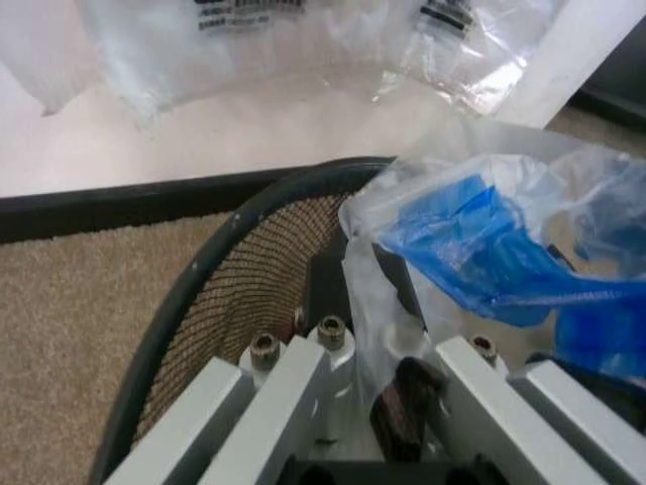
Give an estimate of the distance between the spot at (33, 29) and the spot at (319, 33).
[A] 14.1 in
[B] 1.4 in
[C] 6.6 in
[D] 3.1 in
[C] 6.6 in
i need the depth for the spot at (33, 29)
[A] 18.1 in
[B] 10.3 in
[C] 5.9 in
[C] 5.9 in
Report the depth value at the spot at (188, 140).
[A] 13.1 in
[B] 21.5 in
[A] 13.1 in
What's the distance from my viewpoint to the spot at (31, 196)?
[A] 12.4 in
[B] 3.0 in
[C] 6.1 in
[A] 12.4 in
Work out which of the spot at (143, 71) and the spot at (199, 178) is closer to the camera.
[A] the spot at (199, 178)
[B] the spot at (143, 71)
[B] the spot at (143, 71)
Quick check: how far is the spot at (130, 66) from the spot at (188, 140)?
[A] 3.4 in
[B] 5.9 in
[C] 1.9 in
[B] 5.9 in
